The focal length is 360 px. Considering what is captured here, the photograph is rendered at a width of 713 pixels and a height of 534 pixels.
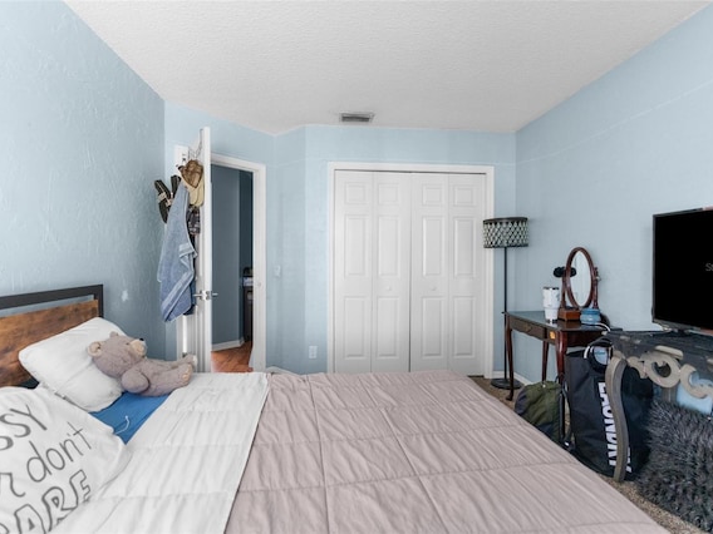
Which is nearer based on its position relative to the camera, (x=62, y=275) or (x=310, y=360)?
(x=62, y=275)

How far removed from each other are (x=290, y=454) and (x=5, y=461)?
27.7 inches

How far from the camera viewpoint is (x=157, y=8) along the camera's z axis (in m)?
1.84

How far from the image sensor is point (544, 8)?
73.6 inches

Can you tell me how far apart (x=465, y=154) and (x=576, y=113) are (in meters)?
1.03

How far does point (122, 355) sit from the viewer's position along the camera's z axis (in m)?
1.60

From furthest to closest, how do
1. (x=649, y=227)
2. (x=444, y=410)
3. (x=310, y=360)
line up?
(x=310, y=360), (x=649, y=227), (x=444, y=410)

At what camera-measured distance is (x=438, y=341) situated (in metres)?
3.70

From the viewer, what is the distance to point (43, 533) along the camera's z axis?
2.57 ft

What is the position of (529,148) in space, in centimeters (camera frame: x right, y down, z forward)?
(163, -112, 348)

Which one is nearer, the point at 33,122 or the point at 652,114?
the point at 33,122

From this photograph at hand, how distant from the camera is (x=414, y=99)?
2.92 m

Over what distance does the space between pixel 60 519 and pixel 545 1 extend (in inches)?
106

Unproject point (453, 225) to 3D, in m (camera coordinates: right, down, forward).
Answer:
(0.98, -0.43, 3.70)

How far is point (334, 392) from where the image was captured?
1692 millimetres

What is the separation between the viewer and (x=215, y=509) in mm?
889

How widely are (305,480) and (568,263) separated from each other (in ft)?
8.37

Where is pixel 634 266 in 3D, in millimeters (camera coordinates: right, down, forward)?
(1745, -5, 2330)

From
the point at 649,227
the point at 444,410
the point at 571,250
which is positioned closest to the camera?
the point at 444,410

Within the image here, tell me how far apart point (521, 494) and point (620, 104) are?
2.56 metres

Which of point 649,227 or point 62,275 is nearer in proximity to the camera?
point 62,275

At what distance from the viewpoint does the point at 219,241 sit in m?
4.73

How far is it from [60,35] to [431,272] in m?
3.17
